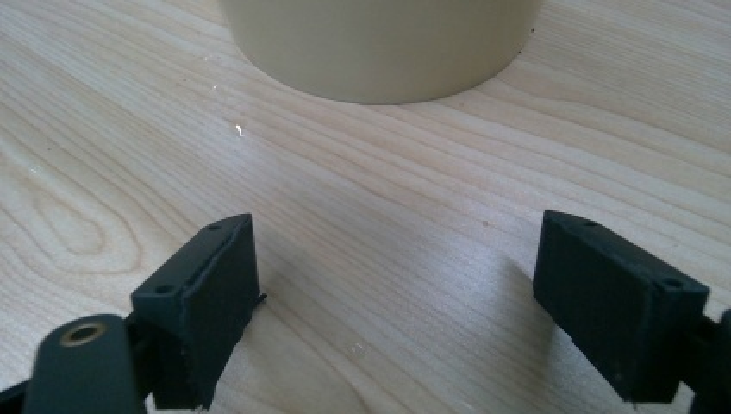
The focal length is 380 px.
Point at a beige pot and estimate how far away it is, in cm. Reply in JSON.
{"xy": [380, 43], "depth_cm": 11.4}
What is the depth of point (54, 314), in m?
0.099
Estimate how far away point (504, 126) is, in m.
0.132
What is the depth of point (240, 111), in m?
0.135
